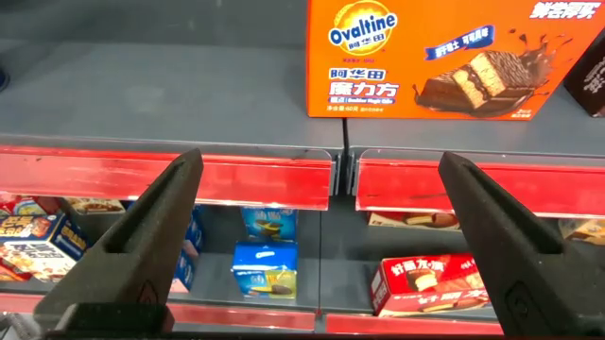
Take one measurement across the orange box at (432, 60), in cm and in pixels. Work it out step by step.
Physical size ≈ 18.0 cm
Edges: (306, 60), (579, 60)
Apparent size = 579 - 306 = 273 px
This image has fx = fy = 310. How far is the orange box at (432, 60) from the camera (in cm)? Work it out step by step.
Depth = focal length · physical size / apparent size = 310 · 18.0 / 273 = 20.4 cm
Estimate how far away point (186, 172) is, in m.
0.11
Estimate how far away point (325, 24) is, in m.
0.19
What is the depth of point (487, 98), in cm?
22.8
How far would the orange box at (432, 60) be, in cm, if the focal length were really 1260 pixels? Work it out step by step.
Depth = focal length · physical size / apparent size = 1260 · 18.0 / 273 = 83.1 cm
